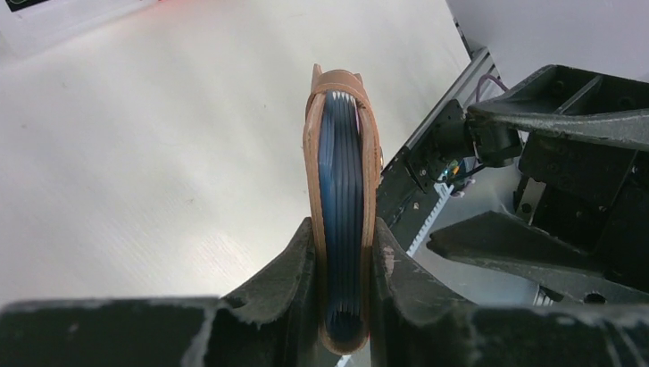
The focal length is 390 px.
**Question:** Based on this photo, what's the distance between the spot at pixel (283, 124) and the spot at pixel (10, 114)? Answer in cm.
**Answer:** ~24.1 cm

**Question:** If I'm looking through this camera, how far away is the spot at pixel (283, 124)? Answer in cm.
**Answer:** ~45.2 cm

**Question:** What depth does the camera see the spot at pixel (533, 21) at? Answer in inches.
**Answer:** ~28.0 in

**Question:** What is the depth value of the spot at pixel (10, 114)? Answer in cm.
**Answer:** ~29.9 cm

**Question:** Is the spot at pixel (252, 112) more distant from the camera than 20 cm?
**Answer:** Yes

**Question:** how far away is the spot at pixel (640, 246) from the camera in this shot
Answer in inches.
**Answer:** ~6.7 in

